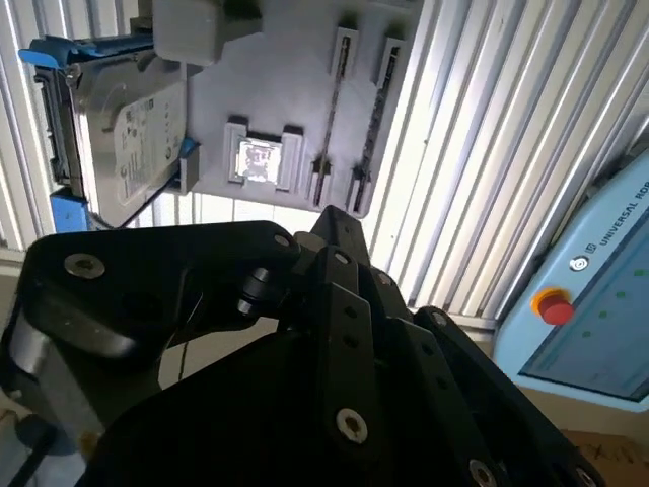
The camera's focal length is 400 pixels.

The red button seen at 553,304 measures 3.0 centimeters across.
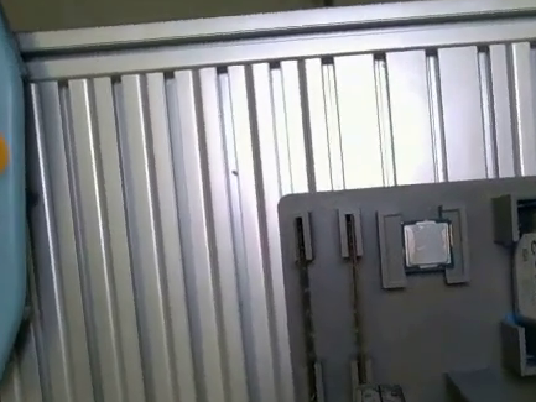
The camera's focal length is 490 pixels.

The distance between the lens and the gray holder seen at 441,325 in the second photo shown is 36.8 centimeters.
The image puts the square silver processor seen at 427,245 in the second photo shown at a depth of 35.4 centimeters.
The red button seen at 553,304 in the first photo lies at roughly 38.1 centimeters from the camera.
